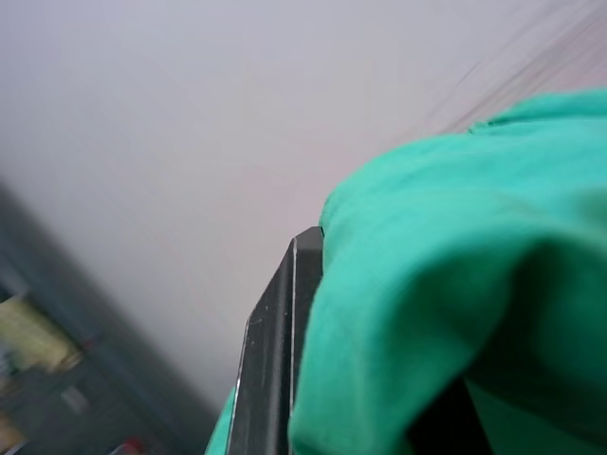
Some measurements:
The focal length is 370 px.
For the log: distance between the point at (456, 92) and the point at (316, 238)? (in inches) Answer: around 24.2 in
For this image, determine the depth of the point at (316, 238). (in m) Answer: around 0.084 m
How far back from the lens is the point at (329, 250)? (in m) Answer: around 0.075 m
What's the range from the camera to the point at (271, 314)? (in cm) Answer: around 6.9 cm
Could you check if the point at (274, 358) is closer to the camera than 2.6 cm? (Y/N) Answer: N
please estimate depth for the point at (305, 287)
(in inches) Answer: around 2.7 in
